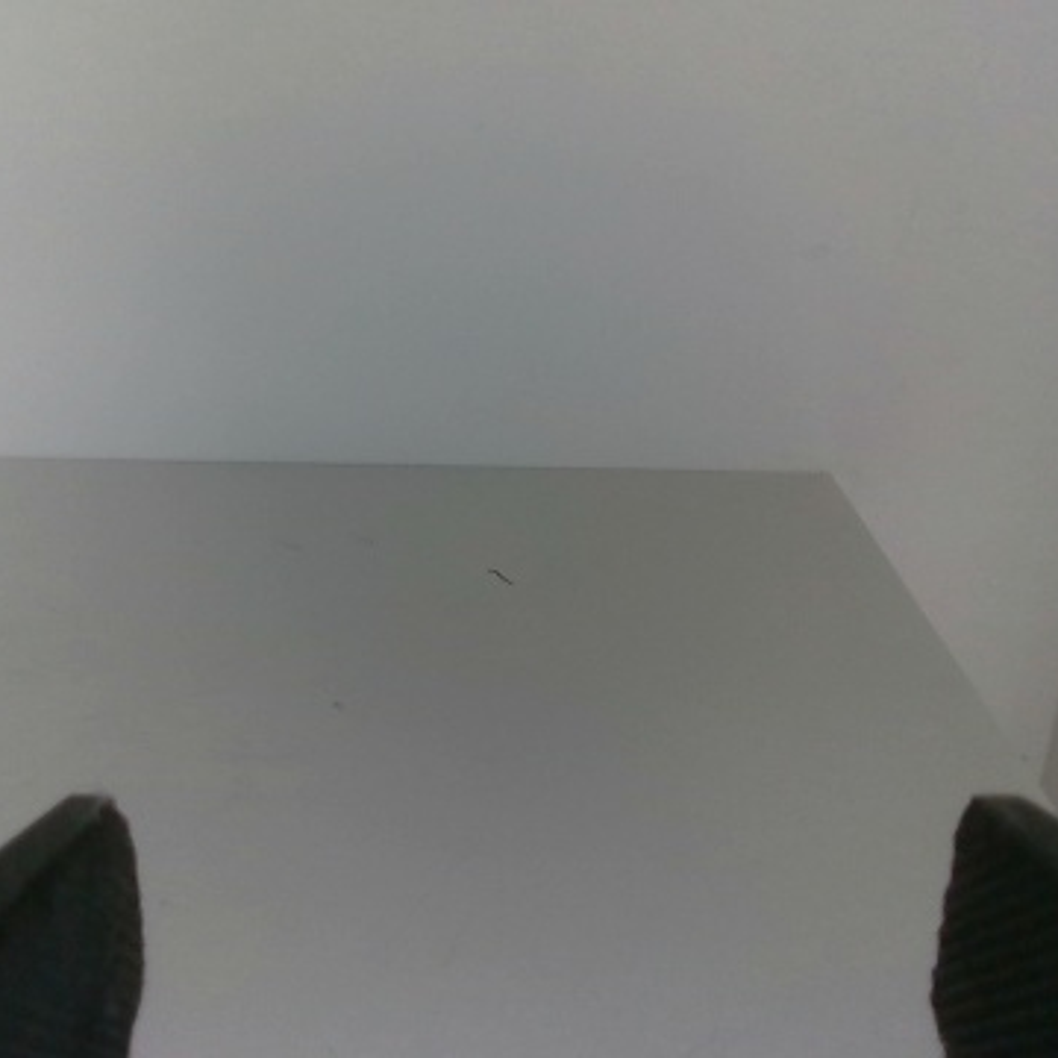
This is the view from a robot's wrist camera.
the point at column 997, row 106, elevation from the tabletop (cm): 18.5
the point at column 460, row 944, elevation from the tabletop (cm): 0.0
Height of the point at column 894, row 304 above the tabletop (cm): 9.0
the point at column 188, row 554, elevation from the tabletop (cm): 0.0
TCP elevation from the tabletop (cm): 18.5
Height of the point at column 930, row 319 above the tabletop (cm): 8.3
